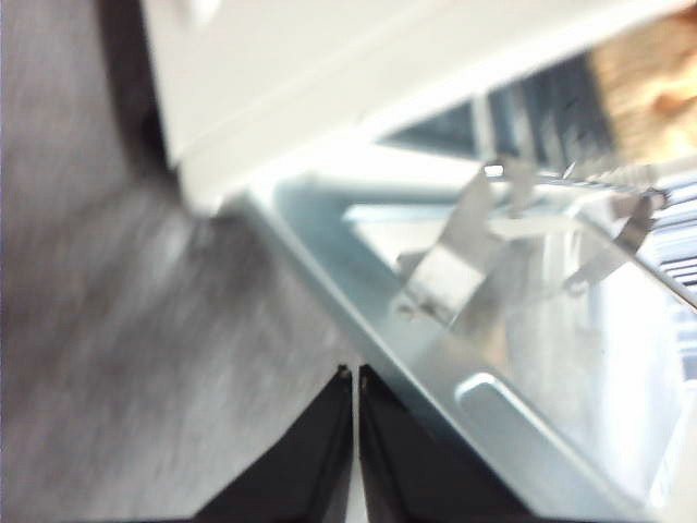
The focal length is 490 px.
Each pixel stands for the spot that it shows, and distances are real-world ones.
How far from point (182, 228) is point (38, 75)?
0.193 ft

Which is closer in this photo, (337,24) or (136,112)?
(337,24)

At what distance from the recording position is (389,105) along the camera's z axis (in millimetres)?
83

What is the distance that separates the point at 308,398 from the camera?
19.6cm

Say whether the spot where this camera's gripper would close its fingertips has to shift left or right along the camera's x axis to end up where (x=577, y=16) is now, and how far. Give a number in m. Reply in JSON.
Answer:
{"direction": "right", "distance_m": 0.029}

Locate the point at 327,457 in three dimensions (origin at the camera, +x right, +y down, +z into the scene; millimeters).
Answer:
(-5, 31, 79)

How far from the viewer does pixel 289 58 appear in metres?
0.093

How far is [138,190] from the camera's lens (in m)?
0.158

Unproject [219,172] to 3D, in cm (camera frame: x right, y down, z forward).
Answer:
(-3.1, -2.0, 11.2)

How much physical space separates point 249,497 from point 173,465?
94 millimetres

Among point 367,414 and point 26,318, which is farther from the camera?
point 26,318

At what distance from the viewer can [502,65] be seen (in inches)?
2.90

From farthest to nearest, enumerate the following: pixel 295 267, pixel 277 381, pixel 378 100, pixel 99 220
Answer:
pixel 277 381, pixel 99 220, pixel 295 267, pixel 378 100

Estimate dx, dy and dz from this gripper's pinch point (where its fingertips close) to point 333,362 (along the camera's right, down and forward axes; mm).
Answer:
(-10, 16, 78)

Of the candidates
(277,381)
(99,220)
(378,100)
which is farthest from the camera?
(277,381)

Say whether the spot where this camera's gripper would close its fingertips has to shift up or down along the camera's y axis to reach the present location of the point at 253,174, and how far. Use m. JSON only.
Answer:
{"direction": "up", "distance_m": 0.046}

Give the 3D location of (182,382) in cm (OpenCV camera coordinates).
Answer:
(-5.5, 3.8, 15.7)

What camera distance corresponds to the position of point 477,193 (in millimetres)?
144

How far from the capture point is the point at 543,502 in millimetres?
103

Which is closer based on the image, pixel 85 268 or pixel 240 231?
pixel 85 268

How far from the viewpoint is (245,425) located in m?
0.171

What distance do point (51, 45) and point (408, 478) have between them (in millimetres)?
155

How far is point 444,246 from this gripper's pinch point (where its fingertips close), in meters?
0.039

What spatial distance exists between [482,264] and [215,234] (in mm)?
97

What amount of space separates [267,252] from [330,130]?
0.110 meters

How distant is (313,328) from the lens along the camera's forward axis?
0.205 metres

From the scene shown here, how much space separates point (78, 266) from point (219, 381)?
0.057 m
